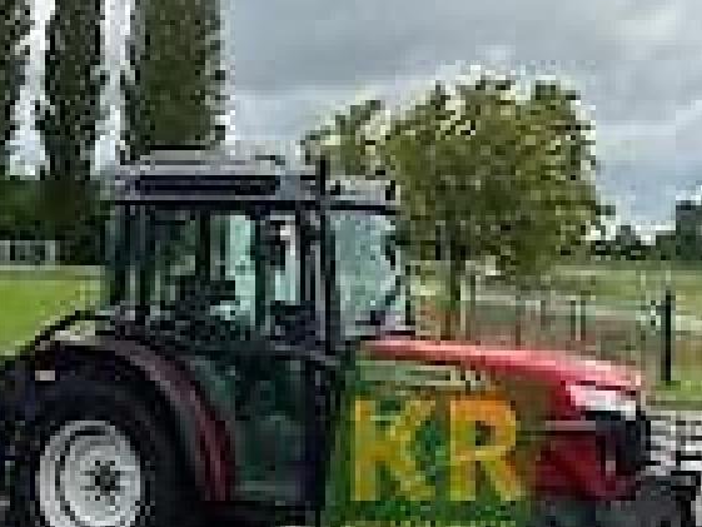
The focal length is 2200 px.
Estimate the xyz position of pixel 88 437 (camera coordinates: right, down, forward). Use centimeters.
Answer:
(-138, 91, 1166)

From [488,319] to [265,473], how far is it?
3106 cm

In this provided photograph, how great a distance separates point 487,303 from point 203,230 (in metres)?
31.6

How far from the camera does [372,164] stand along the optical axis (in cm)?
3770

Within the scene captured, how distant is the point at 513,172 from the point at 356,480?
30.1 meters

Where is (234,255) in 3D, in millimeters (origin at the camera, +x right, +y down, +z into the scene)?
(-597, -39, 11335)

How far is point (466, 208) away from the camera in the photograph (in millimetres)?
40408

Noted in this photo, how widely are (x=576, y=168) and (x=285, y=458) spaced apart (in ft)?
104

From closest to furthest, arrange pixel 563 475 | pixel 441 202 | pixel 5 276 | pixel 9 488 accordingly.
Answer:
1. pixel 563 475
2. pixel 9 488
3. pixel 441 202
4. pixel 5 276

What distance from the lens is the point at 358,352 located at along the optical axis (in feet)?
35.6

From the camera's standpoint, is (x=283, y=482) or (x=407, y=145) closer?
(x=283, y=482)

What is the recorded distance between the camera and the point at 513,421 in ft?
33.1

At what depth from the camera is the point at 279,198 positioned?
1121 cm

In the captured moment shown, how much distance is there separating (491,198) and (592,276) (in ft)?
23.1

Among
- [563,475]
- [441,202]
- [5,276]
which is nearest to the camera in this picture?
[563,475]

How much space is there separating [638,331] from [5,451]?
943 inches

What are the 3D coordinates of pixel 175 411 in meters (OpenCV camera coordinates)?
(-0.88, 0.74, 11.12)

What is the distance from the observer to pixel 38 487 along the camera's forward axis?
11.7 m

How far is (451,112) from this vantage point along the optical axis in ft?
135

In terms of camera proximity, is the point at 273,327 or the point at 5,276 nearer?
the point at 273,327

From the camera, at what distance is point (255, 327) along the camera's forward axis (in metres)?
11.2

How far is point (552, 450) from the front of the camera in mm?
10043
